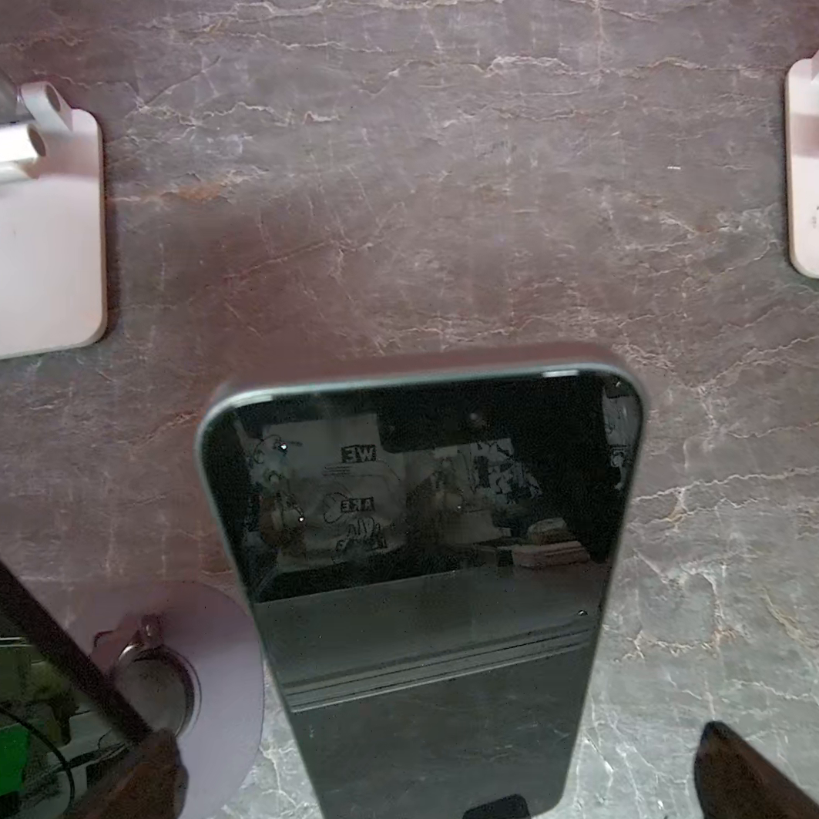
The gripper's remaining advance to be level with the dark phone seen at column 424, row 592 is 0.015 meters.
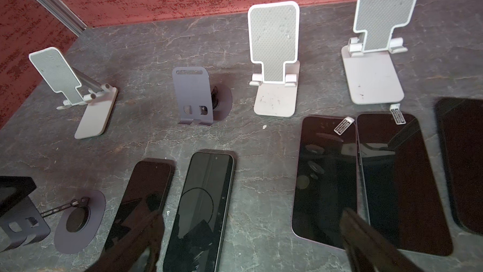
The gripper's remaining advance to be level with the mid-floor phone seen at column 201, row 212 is 0.101 meters.
